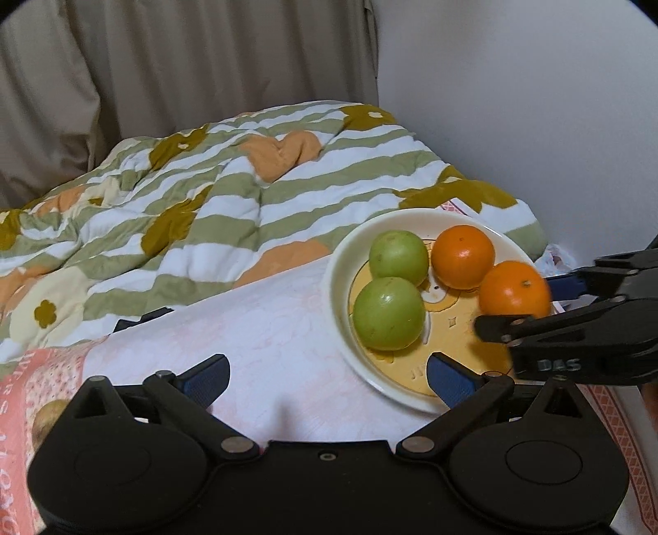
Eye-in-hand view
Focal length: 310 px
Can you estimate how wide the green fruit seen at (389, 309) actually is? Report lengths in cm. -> 5.2 cm.
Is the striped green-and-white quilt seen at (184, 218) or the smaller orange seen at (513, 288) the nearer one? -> The smaller orange.
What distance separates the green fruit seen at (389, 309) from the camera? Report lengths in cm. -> 20.7 cm.
